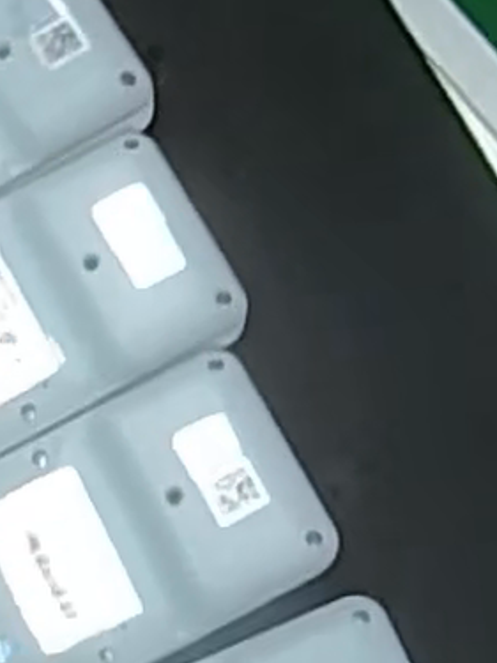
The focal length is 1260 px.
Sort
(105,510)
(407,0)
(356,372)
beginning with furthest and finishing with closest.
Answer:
(407,0)
(356,372)
(105,510)

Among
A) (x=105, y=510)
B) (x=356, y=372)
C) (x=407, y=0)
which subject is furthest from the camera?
(x=407, y=0)

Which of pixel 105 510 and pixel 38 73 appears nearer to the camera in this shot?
pixel 105 510

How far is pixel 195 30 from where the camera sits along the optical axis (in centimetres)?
37.0

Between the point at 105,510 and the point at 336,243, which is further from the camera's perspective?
the point at 336,243

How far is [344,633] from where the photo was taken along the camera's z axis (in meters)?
0.292

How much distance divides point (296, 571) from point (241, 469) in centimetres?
2.8

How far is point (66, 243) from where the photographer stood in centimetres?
32.3

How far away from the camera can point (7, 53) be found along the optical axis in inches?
13.38

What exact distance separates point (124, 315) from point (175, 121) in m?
0.070

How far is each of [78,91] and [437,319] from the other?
4.45 inches

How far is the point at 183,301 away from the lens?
31.8 cm

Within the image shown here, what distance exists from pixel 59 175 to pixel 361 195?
0.274 feet

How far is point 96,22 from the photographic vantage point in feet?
1.126

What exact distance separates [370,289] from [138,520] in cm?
9.2

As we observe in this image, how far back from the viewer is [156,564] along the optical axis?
29.8 centimetres

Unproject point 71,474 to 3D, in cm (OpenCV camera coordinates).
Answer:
(-4.4, 3.5, 30.6)

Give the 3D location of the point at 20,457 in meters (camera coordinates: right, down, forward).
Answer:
(-0.057, 0.031, 0.309)

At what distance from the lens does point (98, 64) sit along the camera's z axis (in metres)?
0.340

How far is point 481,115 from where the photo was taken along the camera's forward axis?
363mm

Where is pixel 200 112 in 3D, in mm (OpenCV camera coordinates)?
(-14, -62, 361)

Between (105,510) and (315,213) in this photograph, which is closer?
(105,510)

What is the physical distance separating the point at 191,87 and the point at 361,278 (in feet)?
0.246
